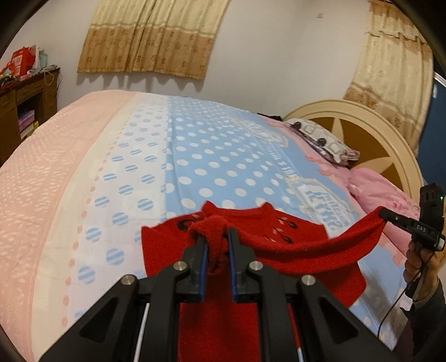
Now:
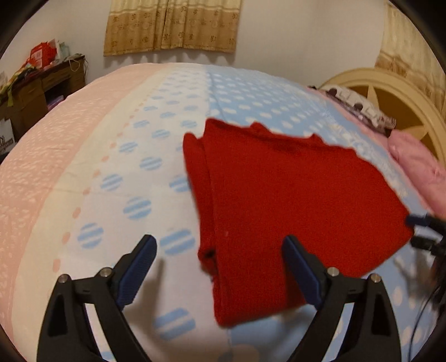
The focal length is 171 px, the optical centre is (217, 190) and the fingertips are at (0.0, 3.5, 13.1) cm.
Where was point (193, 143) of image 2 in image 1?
[149, 235]
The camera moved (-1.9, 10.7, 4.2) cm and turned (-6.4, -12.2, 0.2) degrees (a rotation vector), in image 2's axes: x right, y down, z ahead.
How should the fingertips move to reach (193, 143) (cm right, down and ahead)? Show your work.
Match in image 1: (149, 235)
Lens distortion: too large to triangulate
Depth by eye ~ 20.7 cm
Right of the camera ~ -3.0 cm
Down from the camera ~ -5.9 cm
From the fingertips = (right, down, depth) - fingertips = (-3.0, -5.9, 20.7) - (0.0, 3.5, 13.1) = (-3.0, -9.4, 7.6) cm
Is that point where the fingertips would close? no
